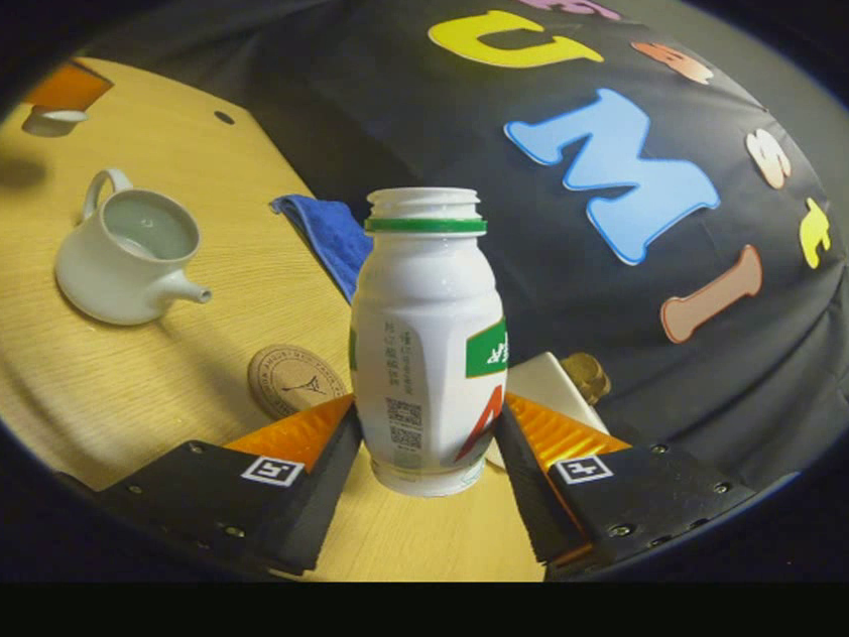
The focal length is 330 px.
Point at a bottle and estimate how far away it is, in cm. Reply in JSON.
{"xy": [430, 341], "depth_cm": 9.5}
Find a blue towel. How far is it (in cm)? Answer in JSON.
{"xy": [323, 220], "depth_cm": 35.6}
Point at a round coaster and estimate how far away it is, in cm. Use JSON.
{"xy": [295, 381], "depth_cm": 19.4}
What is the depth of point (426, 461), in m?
0.11
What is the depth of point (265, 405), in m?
0.16
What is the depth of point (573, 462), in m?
0.07
